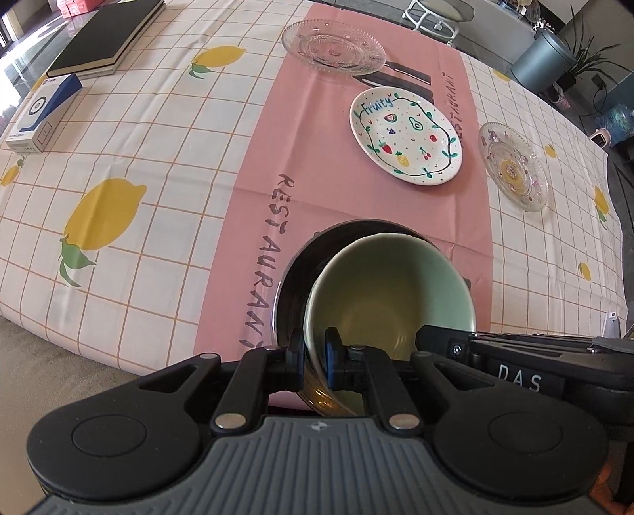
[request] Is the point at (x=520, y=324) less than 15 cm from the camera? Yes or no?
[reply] No
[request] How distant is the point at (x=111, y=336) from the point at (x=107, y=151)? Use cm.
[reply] 19.7 cm
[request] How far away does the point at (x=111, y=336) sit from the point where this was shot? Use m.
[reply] Approximately 0.212 m.
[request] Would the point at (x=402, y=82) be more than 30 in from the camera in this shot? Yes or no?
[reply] No
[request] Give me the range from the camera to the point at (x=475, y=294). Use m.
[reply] 0.288 m, roughly.
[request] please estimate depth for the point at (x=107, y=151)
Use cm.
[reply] About 24.7 cm from the camera.
